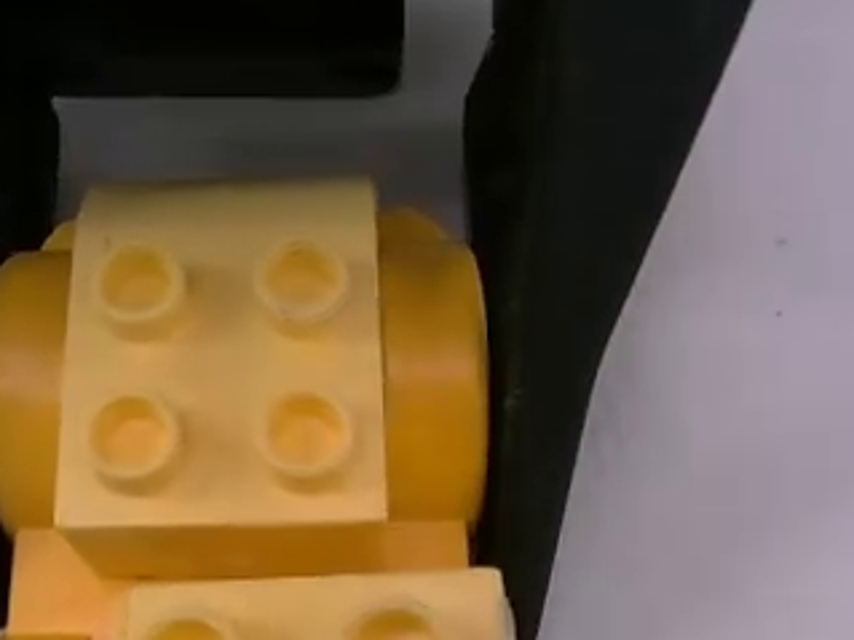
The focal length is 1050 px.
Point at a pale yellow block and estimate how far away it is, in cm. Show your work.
Position in the image: (223, 440)
Endpoints: (61, 384), (380, 375)
Apparent size = √((380 − 61)² + (384 − 375)²) = 319 px
Real size ≈ 2.9 cm
Depth = focal length × real size ÷ apparent size = 1050 × 2.9 ÷ 319 = 9.5 cm
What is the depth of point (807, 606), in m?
0.133
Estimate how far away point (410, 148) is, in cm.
16.1
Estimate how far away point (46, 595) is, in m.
0.101
